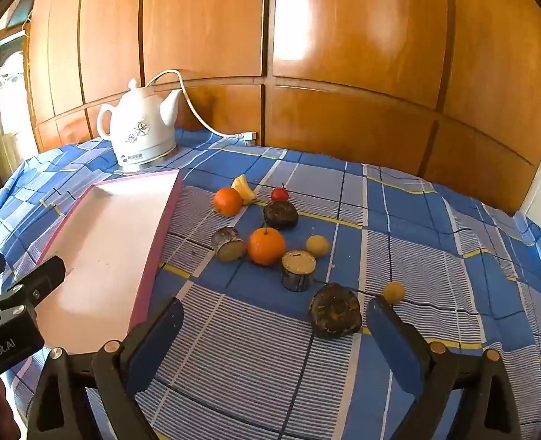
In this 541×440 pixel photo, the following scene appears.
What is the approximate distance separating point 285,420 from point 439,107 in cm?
56.9

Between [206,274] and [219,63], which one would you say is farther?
[219,63]

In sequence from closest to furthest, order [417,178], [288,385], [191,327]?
1. [288,385]
2. [191,327]
3. [417,178]

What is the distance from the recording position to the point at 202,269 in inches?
9.31

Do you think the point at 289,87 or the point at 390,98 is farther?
the point at 289,87

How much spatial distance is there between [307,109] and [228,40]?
9.69 inches

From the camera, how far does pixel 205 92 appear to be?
1.621 feet

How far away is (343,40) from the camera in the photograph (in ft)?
1.109

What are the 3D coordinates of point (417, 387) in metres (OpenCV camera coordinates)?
(0.049, 0.055, 0.049)

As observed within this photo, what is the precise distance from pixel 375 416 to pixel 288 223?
23.5cm

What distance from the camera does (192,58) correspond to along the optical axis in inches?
17.40

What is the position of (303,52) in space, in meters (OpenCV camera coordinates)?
(0.066, -0.346, 0.380)

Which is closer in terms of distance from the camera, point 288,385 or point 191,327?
point 288,385

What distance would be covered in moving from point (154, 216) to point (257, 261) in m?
0.168

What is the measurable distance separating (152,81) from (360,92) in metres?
0.534

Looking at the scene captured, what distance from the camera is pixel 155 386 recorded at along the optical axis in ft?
0.433

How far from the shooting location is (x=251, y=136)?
19.86 inches

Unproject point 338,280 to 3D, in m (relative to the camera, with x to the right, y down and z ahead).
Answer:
(0.073, 0.065, 0.234)

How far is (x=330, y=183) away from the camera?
1.275ft

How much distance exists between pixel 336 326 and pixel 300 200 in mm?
211

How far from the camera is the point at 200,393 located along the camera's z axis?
0.441 feet

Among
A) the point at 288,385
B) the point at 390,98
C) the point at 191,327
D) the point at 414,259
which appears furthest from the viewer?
the point at 390,98

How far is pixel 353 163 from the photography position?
445 mm
